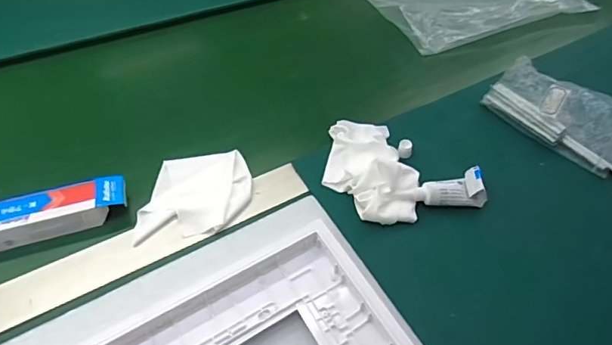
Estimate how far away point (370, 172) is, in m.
0.51
